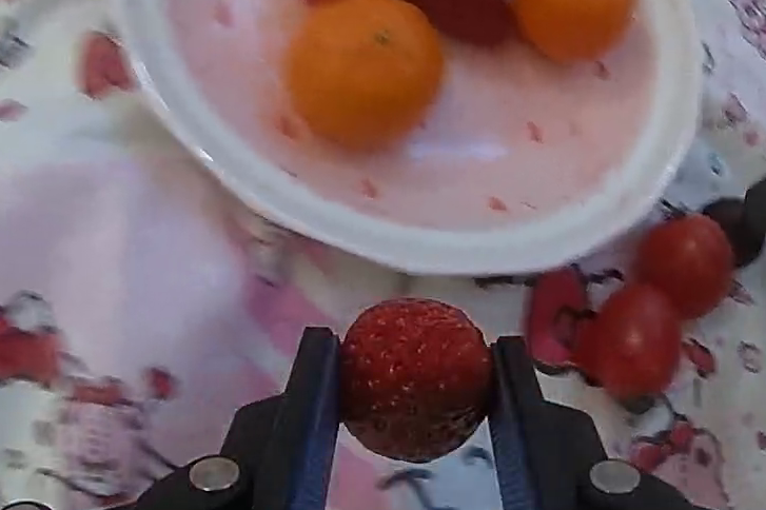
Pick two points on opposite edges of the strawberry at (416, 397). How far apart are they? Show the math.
True size ≈ 3.2 cm
Endpoints: (416, 298), (416, 462)
Size in the image = 462 - 298 = 164 px
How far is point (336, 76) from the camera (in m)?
0.164
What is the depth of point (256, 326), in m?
0.157
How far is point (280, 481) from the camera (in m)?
0.078
